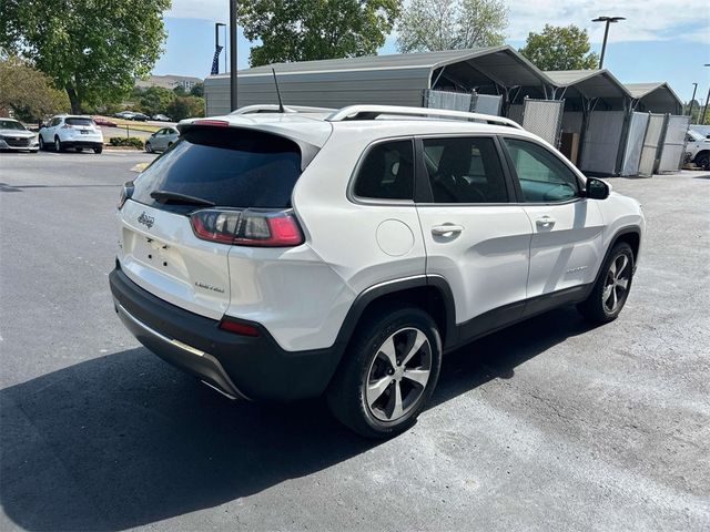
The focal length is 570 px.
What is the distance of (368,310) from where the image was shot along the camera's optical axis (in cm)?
304

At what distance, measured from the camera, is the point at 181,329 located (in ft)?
9.14

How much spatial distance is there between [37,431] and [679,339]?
493 cm

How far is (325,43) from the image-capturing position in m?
33.9

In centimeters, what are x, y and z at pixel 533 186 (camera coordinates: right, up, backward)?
(130, 58, -418)

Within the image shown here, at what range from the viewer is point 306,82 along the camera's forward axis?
19484mm

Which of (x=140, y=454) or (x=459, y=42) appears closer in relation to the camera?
(x=140, y=454)

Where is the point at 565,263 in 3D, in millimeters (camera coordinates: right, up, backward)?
(1595, 21, -4355)

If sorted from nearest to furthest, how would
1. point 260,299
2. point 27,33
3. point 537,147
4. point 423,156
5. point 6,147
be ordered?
point 260,299, point 423,156, point 537,147, point 6,147, point 27,33

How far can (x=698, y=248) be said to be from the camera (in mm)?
8906

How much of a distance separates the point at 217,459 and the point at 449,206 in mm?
1904

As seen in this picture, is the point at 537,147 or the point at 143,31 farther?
the point at 143,31

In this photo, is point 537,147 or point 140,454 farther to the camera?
point 537,147

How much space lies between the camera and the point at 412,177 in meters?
3.22

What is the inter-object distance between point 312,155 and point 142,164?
1884 cm

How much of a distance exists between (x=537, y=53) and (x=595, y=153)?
2967cm

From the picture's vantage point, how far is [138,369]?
13.0 ft

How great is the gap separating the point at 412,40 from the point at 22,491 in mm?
45320

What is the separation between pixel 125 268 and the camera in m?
3.39

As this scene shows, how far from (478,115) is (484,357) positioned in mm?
1832

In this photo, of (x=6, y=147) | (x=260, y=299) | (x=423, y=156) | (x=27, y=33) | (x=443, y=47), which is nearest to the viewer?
(x=260, y=299)

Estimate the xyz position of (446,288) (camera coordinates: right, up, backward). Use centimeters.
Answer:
(53, -13, -331)

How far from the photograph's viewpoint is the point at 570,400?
3.83 meters
